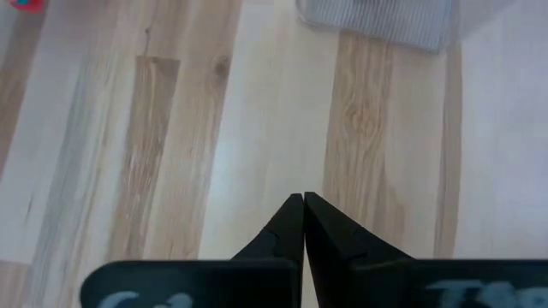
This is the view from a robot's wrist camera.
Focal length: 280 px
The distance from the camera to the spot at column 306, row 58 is 23.3 centimetres.
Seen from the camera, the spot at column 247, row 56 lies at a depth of 23.6 centimetres.
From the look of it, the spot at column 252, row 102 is 23.0 centimetres from the camera.
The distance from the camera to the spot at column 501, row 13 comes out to 23.1 centimetres.
